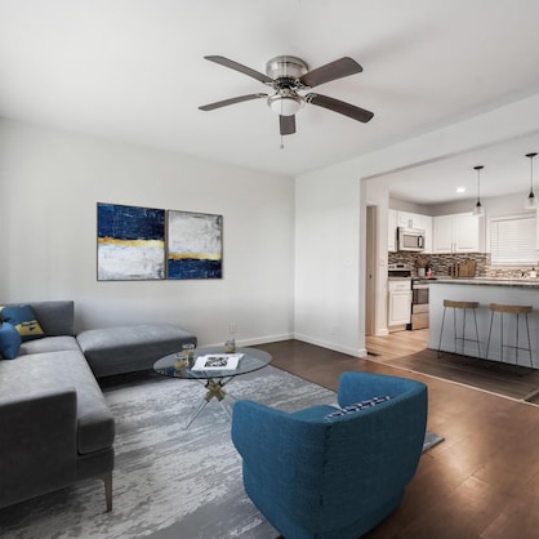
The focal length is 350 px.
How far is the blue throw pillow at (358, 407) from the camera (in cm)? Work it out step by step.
Edges: (327, 414), (390, 398)
Real size ≈ 27.3 cm
Size in pixels = √((390 - 327)² + (414 - 398)²) = 65 px
Distance = focal length × real size / size in pixels = 350 × 27.3 / 65 = 147.0 cm
